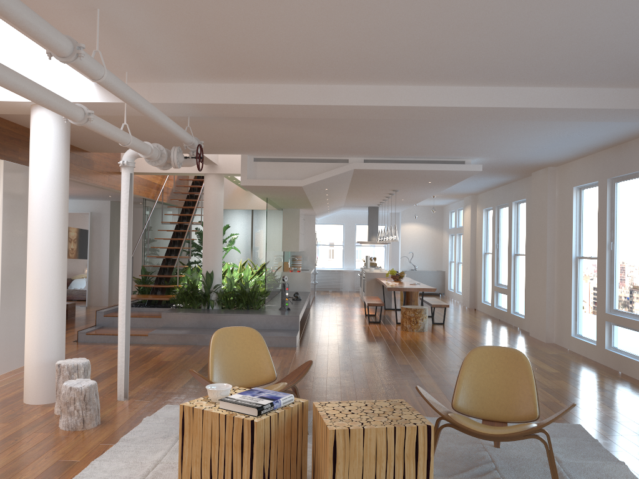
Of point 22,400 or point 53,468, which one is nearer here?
point 53,468

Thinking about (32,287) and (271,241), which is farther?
(271,241)

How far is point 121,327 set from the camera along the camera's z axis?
497 centimetres

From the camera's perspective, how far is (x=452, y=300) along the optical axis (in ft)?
49.2

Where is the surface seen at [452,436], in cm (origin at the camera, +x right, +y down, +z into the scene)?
(100, 148, 417)

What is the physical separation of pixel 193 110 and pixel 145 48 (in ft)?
3.65

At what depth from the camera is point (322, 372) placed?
20.4 ft

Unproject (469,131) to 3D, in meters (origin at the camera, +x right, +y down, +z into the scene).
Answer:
(1.65, -1.18, 6.07)

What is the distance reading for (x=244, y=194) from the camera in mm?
13306

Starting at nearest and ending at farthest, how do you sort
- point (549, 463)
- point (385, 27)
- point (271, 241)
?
point (549, 463), point (385, 27), point (271, 241)

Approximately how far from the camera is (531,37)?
141 inches

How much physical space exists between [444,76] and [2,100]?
12.3 feet

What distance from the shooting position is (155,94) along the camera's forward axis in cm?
474

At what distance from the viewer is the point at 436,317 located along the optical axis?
37.5 ft

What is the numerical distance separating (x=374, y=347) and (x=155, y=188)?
18.3ft

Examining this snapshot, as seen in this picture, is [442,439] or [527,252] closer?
[442,439]

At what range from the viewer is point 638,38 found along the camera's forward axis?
3558 millimetres

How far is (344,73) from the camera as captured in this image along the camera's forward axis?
438 centimetres

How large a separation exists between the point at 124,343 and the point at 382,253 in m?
13.4

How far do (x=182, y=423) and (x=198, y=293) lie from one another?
19.6 feet

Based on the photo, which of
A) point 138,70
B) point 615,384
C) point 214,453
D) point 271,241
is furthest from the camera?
point 271,241

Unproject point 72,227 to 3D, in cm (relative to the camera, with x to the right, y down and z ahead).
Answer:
(-546, -25, 1222)

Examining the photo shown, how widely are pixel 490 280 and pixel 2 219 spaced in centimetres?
964
